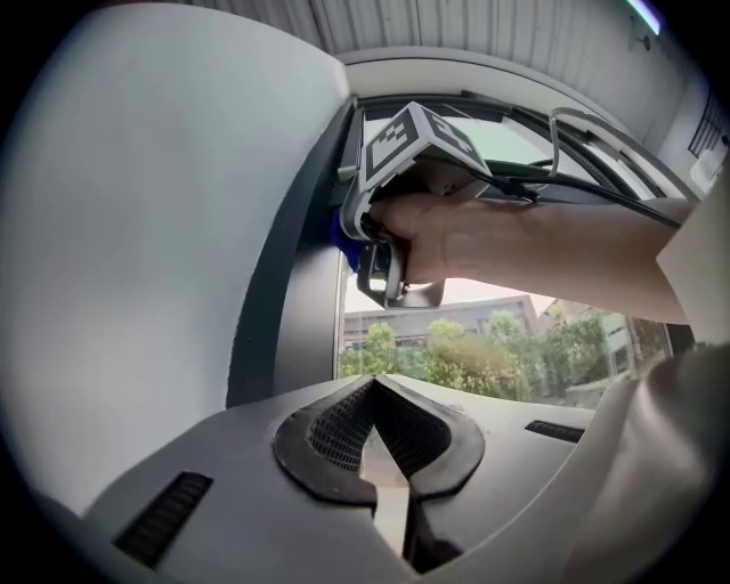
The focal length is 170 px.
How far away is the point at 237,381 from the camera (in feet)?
0.33

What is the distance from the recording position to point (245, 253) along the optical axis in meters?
0.14

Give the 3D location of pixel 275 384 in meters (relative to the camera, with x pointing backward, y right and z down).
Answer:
(-0.101, -0.064, 0.064)

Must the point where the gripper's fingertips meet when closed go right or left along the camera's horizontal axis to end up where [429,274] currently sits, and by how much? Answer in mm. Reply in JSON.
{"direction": "right", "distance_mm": 34}

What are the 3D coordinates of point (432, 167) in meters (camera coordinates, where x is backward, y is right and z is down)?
(-0.092, 0.040, -0.079)

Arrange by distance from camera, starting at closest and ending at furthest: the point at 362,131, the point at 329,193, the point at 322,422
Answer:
the point at 322,422 < the point at 329,193 < the point at 362,131

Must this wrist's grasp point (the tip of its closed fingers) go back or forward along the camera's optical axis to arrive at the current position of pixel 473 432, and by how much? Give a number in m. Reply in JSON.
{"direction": "back", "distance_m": 0.064}

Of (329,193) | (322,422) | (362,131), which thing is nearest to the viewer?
(322,422)

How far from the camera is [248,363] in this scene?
106 mm

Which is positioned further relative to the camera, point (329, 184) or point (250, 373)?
point (329, 184)

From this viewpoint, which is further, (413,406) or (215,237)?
(215,237)

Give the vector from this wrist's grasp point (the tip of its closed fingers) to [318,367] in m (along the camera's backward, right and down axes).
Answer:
(-0.060, -0.061, 0.027)

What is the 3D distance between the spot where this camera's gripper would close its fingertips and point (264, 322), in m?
0.09

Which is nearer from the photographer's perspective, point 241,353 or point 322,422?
point 322,422

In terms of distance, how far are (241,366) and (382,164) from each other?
0.566ft

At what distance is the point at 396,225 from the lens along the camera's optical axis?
0.12m

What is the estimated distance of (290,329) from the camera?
0.13 m

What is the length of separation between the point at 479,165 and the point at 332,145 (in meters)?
0.29

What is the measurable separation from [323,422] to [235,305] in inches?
4.70

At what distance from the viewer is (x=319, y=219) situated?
0.664 ft

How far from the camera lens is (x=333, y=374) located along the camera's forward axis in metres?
0.21

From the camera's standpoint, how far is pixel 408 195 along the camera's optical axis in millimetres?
115

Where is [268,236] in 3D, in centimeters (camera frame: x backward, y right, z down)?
(-16.1, -10.5, -5.8)

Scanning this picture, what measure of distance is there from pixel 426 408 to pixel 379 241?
0.12 metres

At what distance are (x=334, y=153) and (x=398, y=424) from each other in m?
0.37

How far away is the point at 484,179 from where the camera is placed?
81mm

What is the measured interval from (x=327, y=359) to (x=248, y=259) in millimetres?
139
